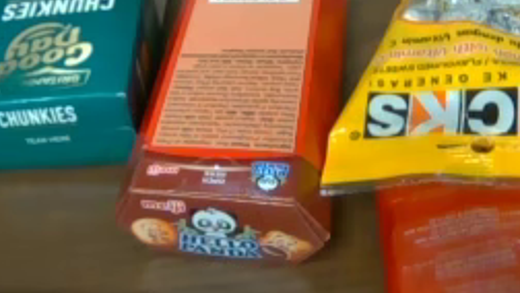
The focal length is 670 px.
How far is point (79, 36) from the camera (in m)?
0.288
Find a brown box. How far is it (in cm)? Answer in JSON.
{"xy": [223, 199], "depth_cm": 23.2}
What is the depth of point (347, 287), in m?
0.246
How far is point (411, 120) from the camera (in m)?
0.241
